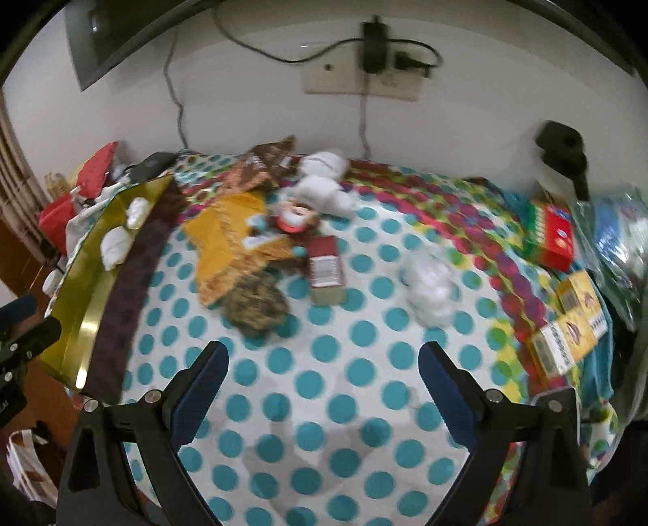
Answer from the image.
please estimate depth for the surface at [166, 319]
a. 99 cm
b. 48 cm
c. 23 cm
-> c.
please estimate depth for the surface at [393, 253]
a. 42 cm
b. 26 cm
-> b.
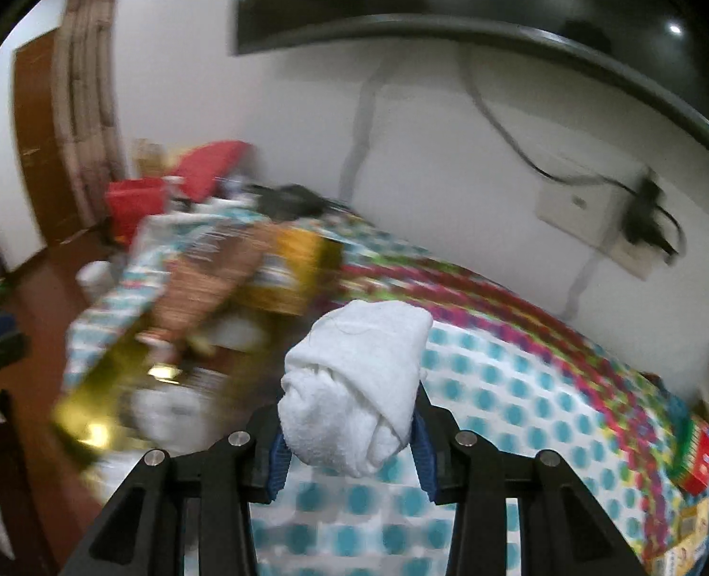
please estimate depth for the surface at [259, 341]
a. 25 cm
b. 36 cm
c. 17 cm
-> a.
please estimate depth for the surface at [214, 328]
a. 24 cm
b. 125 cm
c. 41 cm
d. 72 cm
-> a.
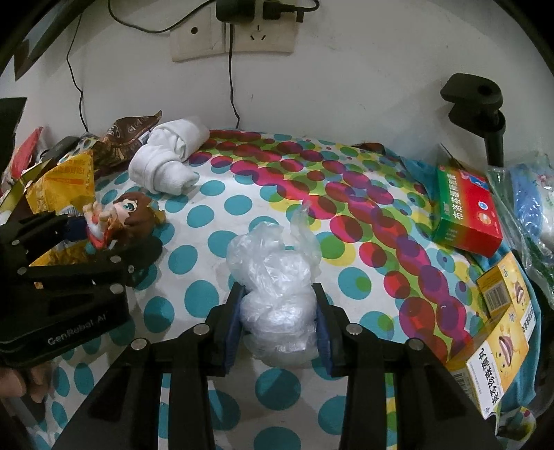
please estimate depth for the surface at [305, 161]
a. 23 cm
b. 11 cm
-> a.
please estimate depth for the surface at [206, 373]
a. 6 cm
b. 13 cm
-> a.
